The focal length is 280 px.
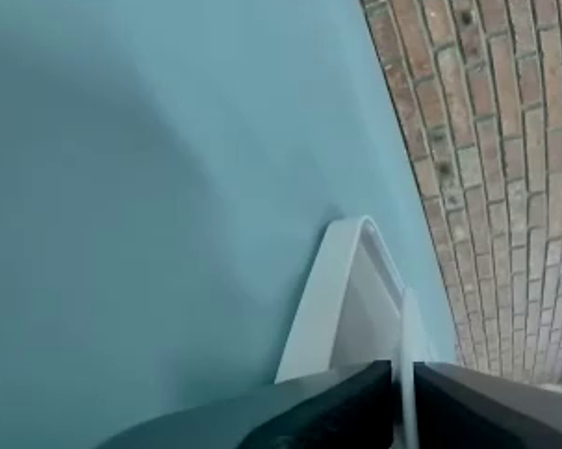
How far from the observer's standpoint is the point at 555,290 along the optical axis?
0.650m

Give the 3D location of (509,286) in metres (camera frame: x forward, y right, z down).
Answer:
(0.723, 0.755, 0.224)

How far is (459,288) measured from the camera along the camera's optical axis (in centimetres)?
80.9

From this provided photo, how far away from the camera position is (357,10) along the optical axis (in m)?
0.456

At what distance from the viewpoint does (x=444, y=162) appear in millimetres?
603

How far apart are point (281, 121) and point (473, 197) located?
2.166 feet

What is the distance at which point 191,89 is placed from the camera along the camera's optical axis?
5.18 inches

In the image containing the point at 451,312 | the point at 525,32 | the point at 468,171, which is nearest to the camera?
the point at 525,32

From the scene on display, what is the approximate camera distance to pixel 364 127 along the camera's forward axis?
35.0 cm

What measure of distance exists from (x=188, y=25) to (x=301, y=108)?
0.108m

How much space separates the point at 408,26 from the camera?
1.562 feet

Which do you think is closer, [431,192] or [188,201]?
[188,201]

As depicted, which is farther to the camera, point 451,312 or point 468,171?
point 451,312

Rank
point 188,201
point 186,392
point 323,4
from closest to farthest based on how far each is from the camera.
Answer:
point 186,392
point 188,201
point 323,4

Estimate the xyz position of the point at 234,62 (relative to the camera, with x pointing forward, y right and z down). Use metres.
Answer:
(0.159, -0.032, -0.093)

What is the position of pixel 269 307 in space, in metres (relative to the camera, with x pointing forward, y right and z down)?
(0.147, -0.007, 0.042)

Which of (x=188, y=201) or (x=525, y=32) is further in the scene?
(x=525, y=32)

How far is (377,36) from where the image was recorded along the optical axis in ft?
1.691

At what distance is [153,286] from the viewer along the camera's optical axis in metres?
0.102

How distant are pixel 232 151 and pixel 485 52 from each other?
2.014 feet

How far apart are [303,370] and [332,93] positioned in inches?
10.20

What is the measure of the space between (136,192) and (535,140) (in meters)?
0.759

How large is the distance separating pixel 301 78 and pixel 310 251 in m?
0.143
